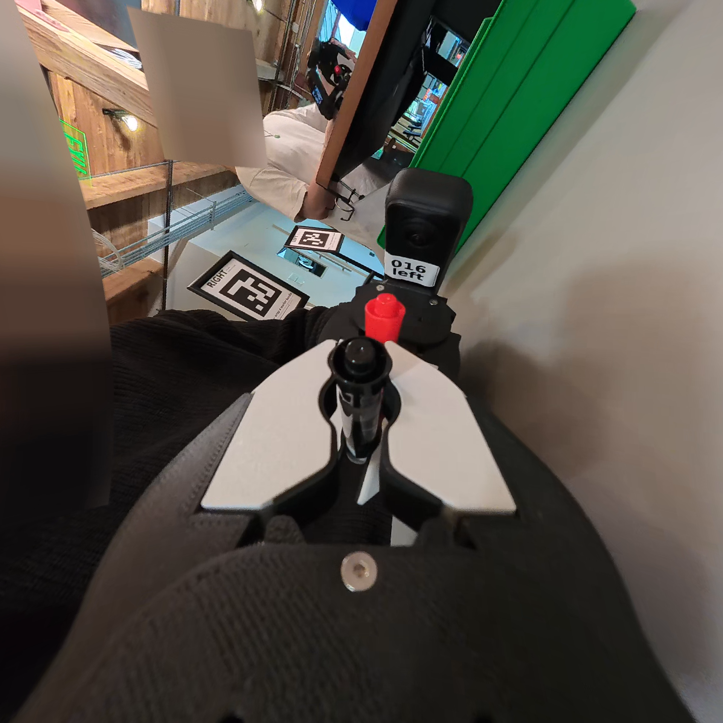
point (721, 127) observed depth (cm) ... 13.6
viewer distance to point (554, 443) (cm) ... 14.1
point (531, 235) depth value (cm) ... 24.8
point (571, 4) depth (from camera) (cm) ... 25.1
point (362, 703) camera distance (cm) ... 3.8
